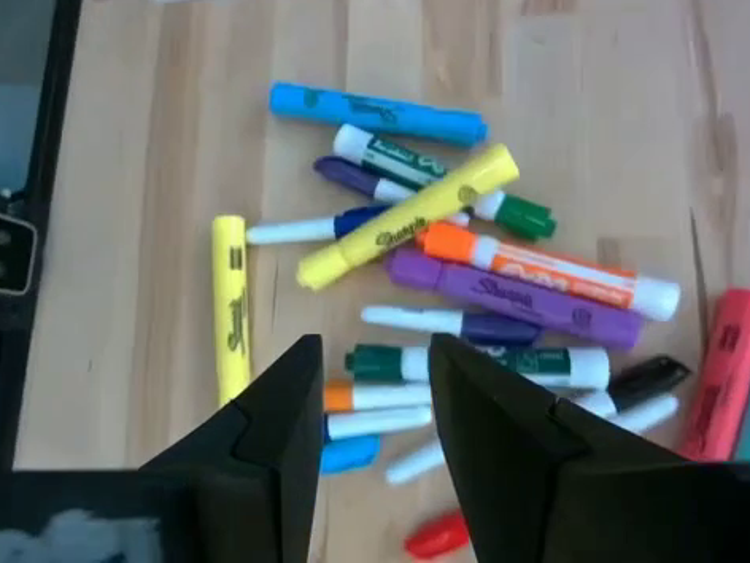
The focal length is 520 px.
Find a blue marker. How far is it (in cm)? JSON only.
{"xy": [456, 126], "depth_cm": 26.5}
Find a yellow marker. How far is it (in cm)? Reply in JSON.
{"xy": [488, 170], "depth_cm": 23.7}
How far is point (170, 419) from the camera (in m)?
0.282
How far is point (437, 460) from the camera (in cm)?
24.4
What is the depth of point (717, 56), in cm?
26.1
